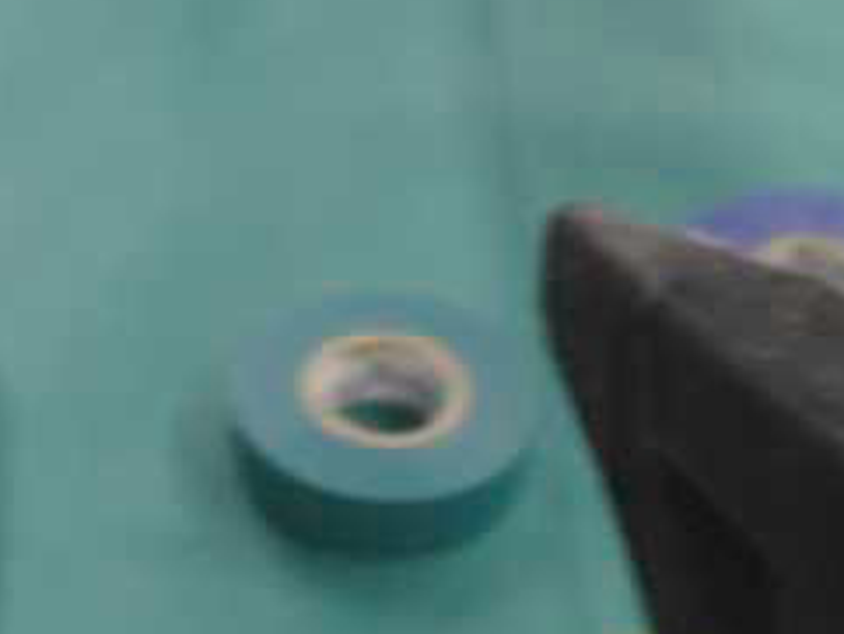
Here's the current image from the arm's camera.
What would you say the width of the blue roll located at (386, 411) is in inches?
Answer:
approx. 2.7 inches
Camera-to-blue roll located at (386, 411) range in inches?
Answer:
approx. 21.5 inches
